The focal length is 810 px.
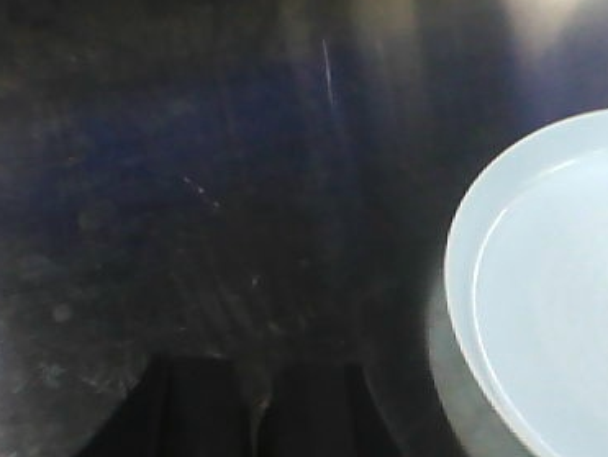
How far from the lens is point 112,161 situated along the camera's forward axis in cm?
35.1

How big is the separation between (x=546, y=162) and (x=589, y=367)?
0.089 meters

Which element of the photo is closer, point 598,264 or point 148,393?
point 148,393

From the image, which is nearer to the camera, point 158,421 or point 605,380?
point 158,421

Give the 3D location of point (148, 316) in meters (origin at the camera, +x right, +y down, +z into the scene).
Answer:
(-0.060, 0.034, 0.303)

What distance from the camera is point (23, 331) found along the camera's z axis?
299mm

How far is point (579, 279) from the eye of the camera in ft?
1.043

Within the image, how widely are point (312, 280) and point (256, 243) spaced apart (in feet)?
0.094

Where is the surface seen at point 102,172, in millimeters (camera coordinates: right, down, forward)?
(-88, -24, 347)

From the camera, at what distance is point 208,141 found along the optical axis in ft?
1.174

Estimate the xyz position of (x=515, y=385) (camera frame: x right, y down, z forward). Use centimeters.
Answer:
(7.3, 5.5, 28.7)

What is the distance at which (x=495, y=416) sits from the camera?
284mm

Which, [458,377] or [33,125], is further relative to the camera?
[33,125]

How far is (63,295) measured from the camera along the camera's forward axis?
30.8 centimetres

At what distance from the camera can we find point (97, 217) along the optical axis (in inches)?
13.03

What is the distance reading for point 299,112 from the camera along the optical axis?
0.369 metres

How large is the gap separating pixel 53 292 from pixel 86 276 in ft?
0.047

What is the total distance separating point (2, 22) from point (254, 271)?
8.01 inches

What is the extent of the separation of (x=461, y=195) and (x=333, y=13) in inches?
5.00

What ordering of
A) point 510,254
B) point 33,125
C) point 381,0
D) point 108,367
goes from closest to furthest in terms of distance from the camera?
1. point 108,367
2. point 510,254
3. point 33,125
4. point 381,0

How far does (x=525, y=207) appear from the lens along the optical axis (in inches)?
13.15

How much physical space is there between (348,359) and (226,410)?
20.0 cm

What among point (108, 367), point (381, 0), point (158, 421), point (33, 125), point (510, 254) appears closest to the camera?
point (158, 421)
